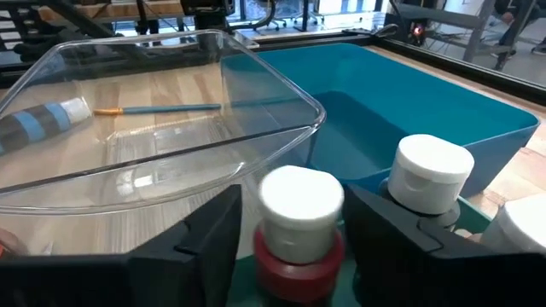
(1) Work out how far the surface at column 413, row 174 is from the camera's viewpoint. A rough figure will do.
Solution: about 103 mm
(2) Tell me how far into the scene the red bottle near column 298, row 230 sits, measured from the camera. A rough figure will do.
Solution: about 81 mm
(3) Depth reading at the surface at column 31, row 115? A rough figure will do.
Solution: about 176 mm
